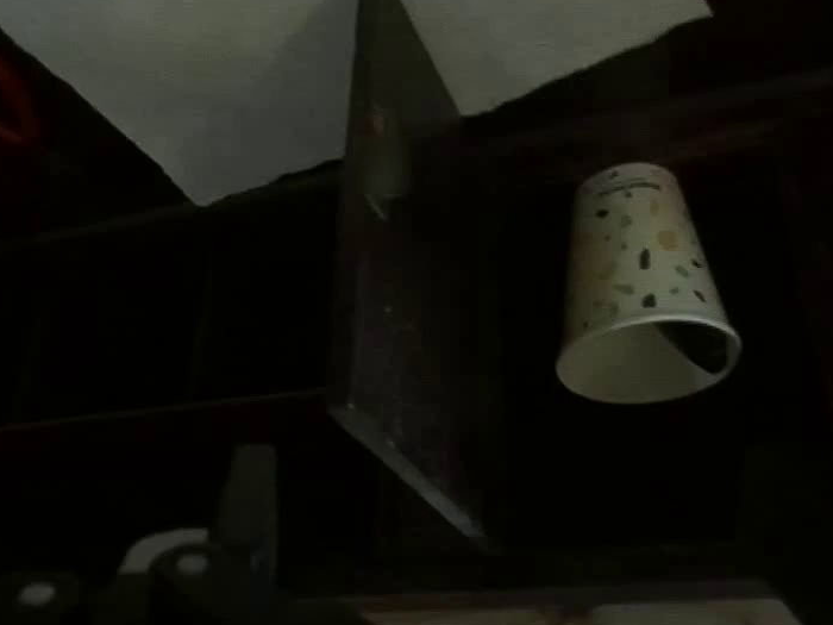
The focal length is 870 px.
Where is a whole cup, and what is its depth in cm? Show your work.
Location: (638, 273)
Endpoints: (568, 276), (718, 293)
Size in the image = √((718 − 568)² + (293 − 276)²) = 151 px
True size ≈ 7.4 cm
Distance from the camera = focal length × true size ÷ size in the image = 870 × 7.4 ÷ 151 = 42.6 cm
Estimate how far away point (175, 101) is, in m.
0.46
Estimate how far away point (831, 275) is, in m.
0.40
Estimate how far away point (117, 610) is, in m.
0.11
